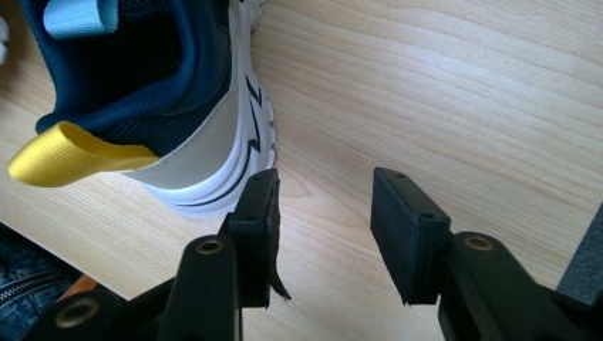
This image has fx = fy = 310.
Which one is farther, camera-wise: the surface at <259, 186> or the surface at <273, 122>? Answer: The surface at <273, 122>.
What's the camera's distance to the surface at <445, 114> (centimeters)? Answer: 17.6 centimeters.
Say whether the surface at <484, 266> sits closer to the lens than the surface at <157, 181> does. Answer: Yes.
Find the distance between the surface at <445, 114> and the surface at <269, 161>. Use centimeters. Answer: 10.5 centimeters.
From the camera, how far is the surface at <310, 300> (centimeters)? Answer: 18.7 centimeters.
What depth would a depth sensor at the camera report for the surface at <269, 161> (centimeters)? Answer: 18.4 centimeters.
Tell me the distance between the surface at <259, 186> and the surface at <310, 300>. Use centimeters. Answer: 12.0 centimeters.
